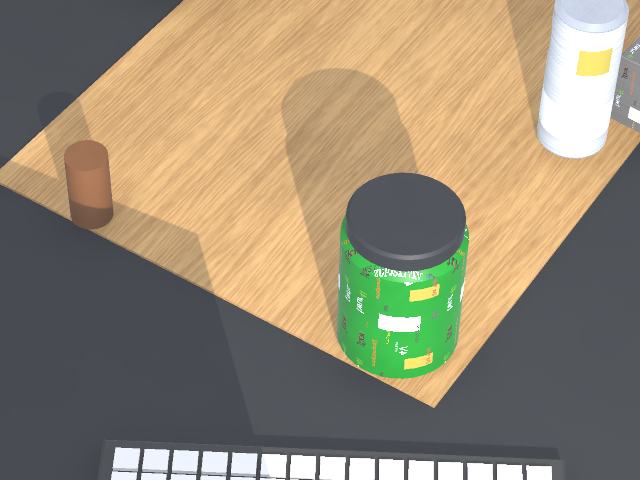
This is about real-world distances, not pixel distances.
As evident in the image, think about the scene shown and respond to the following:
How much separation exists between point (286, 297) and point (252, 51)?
260 millimetres

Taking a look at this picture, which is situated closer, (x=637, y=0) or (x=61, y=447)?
(x=61, y=447)

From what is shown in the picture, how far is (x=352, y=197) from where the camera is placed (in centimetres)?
124.0

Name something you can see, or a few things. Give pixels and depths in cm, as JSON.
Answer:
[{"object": "can", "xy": [581, 75], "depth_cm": 137.5}]

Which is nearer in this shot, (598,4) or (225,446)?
(225,446)

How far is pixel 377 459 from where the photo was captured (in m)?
1.24

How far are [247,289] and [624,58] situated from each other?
0.34 m

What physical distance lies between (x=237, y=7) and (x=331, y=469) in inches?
18.72

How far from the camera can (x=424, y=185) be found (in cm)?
124.7

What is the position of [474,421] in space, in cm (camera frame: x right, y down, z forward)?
(10.3, 12.1, 127.6)

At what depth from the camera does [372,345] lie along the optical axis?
1.27 meters

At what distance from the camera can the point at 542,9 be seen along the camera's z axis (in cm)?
155.9

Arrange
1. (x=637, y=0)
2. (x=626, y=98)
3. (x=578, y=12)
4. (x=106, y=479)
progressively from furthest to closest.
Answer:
1. (x=637, y=0)
2. (x=626, y=98)
3. (x=578, y=12)
4. (x=106, y=479)

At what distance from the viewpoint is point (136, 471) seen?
4.025 ft

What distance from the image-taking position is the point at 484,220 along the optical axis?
4.587 ft

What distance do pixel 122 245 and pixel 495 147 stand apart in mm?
295

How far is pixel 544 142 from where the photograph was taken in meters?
1.44

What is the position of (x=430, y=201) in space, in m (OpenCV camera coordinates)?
(0.072, -0.025, 1.238)
